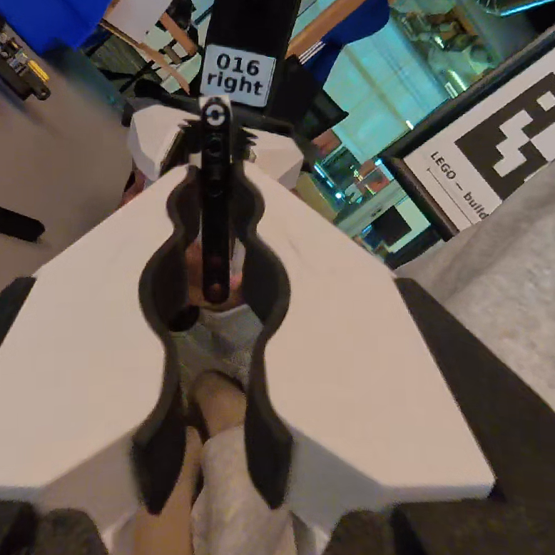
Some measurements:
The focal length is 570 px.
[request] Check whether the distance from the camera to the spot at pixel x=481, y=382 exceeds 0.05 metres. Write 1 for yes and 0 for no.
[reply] 1
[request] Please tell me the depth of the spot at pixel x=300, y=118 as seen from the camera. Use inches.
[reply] about 102.7 inches
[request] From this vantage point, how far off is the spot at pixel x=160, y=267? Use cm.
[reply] about 9.8 centimetres
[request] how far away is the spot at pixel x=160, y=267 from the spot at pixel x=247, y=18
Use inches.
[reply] about 9.3 inches
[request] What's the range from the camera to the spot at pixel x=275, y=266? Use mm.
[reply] about 100 millimetres
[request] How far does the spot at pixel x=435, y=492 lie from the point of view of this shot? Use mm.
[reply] about 69 millimetres
